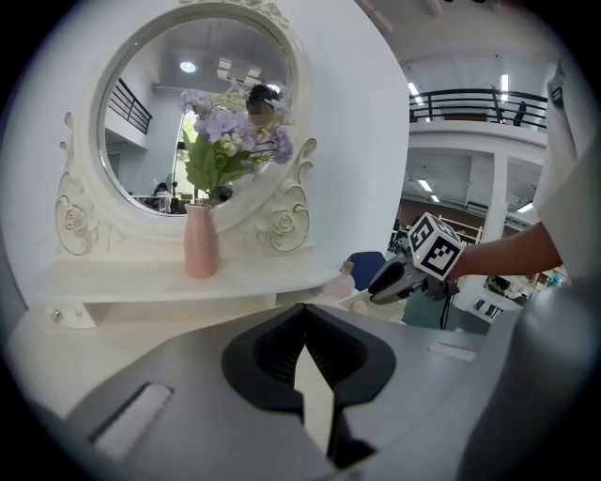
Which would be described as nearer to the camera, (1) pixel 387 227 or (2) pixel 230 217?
(2) pixel 230 217

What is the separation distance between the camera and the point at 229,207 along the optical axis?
0.877ft

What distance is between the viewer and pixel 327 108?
340 mm

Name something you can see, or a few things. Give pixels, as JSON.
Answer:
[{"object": "oval mirror", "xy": [192, 116]}]

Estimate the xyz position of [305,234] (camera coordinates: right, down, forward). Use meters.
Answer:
(0.006, -0.008, 0.403)

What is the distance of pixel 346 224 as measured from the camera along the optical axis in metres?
0.565

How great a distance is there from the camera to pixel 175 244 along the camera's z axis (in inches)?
9.03

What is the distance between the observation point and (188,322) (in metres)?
0.210

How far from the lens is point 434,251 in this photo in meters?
0.165

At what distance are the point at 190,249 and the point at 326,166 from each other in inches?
16.57

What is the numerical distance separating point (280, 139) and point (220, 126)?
78 mm

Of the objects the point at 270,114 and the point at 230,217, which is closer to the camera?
the point at 270,114

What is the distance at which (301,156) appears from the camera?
0.321 meters

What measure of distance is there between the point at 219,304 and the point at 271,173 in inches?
12.67

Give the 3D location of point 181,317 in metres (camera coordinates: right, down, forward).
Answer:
(-0.251, 0.165, 0.215)

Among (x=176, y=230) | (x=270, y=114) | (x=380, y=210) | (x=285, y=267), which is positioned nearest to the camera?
(x=270, y=114)

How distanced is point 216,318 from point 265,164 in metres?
0.342

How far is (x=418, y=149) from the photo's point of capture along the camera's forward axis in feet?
6.851
